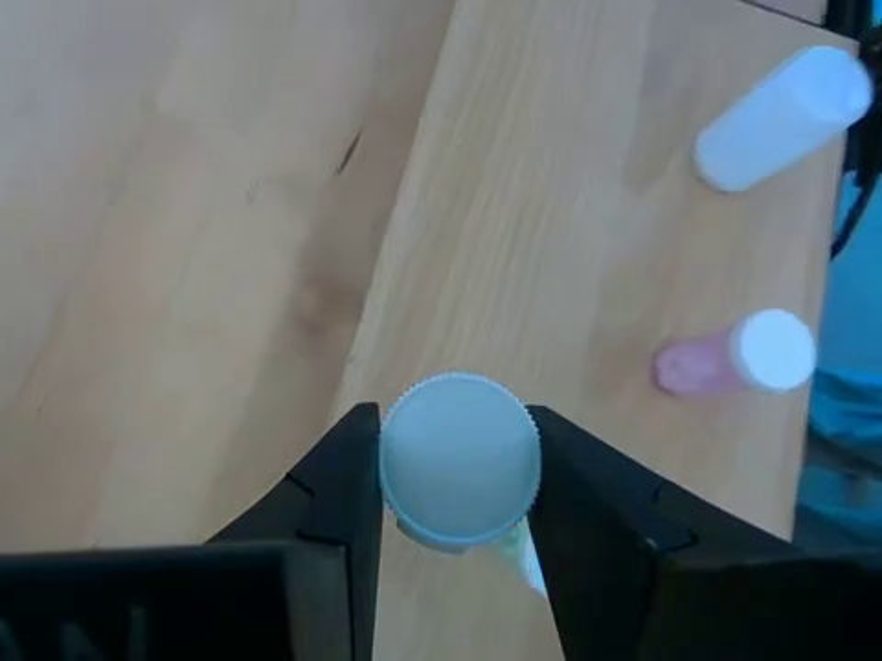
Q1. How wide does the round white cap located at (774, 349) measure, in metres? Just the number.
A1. 0.027

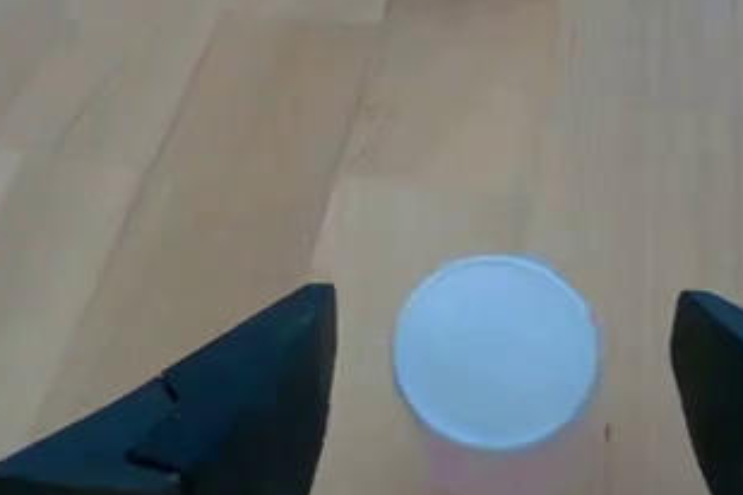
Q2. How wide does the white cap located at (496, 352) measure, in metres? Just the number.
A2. 0.027

